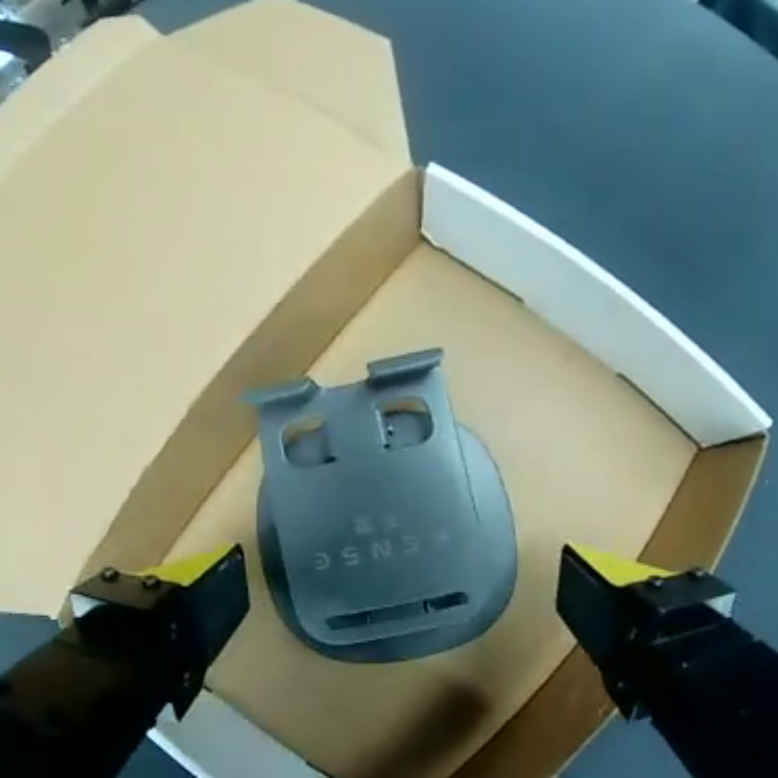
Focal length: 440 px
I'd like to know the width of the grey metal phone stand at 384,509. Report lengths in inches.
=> 3.3
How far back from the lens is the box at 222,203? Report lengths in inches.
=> 4.6
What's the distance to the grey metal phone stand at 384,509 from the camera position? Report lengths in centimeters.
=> 12.4
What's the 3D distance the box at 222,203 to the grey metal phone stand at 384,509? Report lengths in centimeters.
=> 10.4
